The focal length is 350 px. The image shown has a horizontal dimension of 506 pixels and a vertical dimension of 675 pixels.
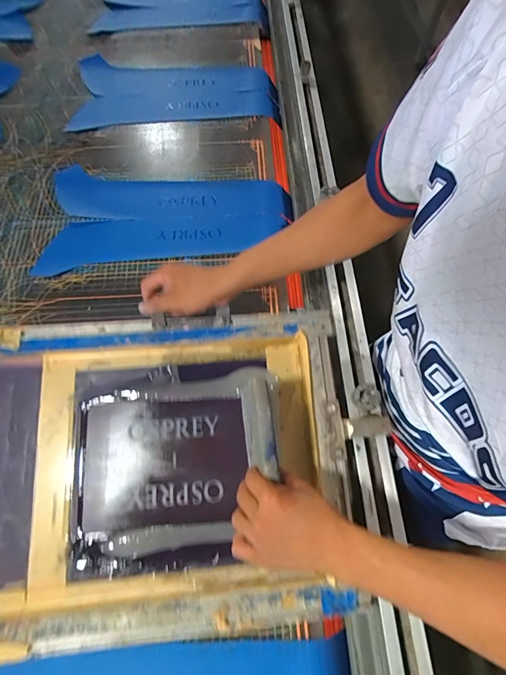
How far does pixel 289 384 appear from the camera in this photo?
1.691 ft

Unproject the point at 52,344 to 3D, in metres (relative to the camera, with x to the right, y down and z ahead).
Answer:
(-0.279, 0.010, 0.489)

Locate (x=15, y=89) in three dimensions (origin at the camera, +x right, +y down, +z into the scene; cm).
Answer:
(-56.6, -58.8, 83.6)

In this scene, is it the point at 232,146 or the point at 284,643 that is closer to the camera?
the point at 284,643

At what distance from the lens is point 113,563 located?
43.9 centimetres

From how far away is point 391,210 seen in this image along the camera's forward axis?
40.0 centimetres

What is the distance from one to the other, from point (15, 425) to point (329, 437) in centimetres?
42.4

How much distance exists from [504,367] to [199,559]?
40.9cm

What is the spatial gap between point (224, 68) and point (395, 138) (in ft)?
2.31

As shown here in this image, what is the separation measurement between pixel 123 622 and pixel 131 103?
93.5cm

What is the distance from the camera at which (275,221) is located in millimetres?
682

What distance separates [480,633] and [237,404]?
0.33 metres

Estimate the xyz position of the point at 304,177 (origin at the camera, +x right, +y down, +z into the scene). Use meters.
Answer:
(0.105, -0.324, 0.713)

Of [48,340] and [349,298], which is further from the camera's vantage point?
[349,298]

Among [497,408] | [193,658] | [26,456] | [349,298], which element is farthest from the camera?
[349,298]

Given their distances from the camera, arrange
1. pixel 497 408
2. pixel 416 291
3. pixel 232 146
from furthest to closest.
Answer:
pixel 232 146, pixel 416 291, pixel 497 408

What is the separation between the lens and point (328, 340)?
51.7 cm

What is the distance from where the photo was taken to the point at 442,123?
10.20 inches

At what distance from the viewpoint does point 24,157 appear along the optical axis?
764 millimetres

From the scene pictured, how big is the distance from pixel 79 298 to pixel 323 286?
17.02 inches

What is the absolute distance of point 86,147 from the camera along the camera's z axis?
76.3 cm

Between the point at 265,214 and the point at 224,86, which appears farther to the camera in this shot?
the point at 224,86

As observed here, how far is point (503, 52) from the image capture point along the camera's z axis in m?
0.20
